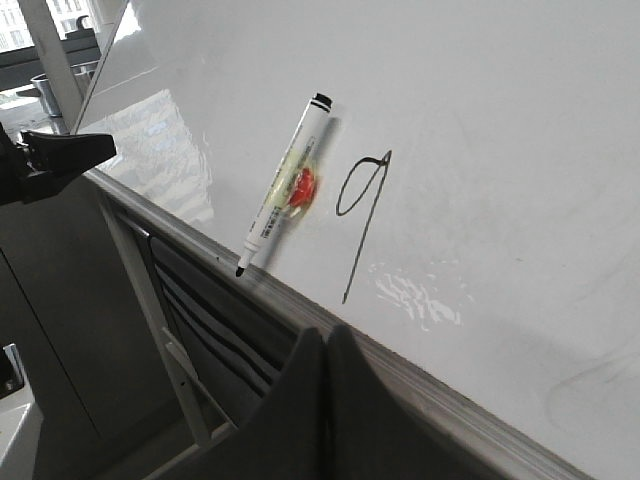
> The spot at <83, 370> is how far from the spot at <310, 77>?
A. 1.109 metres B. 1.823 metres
A
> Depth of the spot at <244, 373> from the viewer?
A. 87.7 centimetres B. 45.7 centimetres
B
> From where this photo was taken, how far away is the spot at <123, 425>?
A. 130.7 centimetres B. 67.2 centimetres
A
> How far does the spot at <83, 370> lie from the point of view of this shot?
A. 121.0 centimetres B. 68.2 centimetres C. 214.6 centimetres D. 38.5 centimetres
A
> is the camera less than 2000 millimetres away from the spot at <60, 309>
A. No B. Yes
B
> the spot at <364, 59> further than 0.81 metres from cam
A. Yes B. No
B
